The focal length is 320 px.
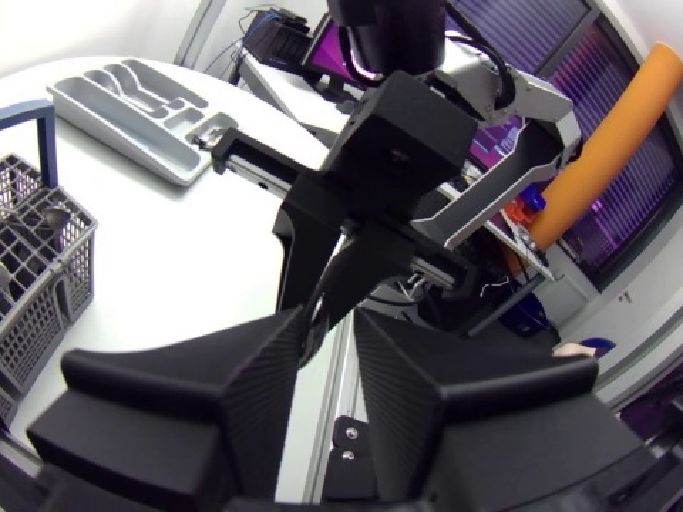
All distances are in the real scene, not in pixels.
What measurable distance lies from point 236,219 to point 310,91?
100.1cm

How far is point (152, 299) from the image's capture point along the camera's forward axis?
0.329 metres

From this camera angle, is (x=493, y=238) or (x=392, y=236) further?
(x=493, y=238)

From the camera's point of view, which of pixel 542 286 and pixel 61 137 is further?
pixel 542 286

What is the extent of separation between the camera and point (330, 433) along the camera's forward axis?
319 mm

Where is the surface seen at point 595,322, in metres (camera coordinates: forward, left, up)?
(2.523, -2.621, -0.739)

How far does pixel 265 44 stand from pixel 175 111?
854 mm

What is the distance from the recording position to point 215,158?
149mm

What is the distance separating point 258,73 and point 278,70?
7.46 inches

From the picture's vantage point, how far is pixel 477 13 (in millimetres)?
1707

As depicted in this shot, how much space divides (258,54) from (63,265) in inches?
51.97

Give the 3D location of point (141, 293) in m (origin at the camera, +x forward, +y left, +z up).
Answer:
(0.323, 0.232, -0.048)

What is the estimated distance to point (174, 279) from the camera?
364 mm

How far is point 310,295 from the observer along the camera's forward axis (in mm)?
145

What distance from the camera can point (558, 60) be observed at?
173.5 centimetres

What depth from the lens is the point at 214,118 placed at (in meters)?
0.604

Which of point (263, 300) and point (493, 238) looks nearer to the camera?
point (263, 300)

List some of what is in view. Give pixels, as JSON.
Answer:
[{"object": "drawer organizer", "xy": [137, 103]}]
